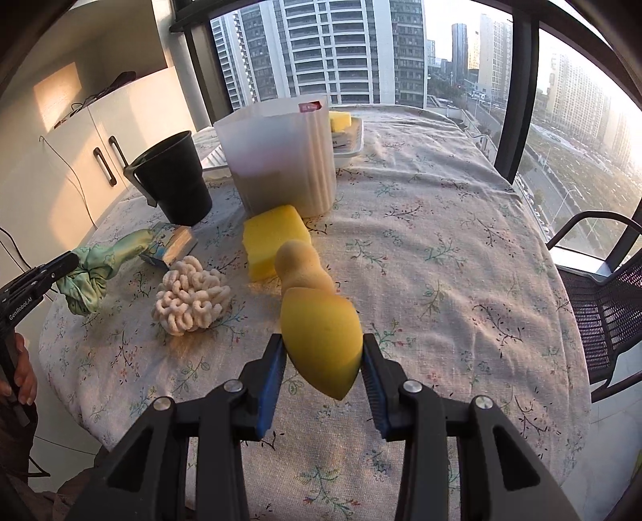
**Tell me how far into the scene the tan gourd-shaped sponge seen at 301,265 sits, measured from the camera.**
17.6 cm

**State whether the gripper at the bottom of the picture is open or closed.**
The gripper is open.

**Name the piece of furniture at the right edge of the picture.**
a black mesh chair

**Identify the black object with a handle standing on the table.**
It is a black mug or cup.

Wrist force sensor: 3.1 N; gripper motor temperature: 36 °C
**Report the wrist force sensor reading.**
3.1 N

